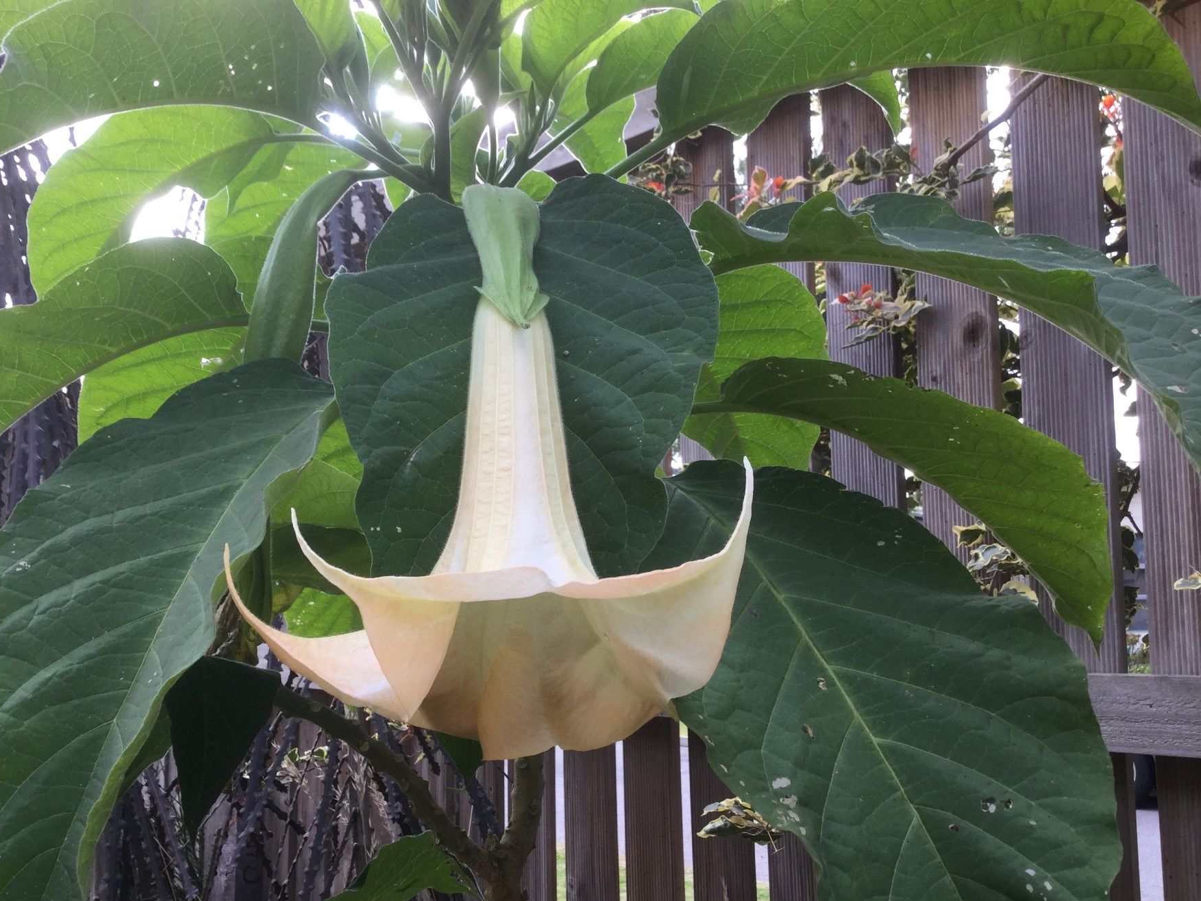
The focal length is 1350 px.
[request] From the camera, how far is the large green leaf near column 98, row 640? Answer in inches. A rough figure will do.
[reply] 24 in
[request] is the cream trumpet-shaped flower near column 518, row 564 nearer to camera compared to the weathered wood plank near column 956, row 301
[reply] yes
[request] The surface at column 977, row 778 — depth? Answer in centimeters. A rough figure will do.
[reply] 66 cm
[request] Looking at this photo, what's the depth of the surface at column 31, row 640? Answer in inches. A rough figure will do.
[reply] 24 in
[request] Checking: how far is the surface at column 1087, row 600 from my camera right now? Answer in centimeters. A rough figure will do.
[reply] 82 cm
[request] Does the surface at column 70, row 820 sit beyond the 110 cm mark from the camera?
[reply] no
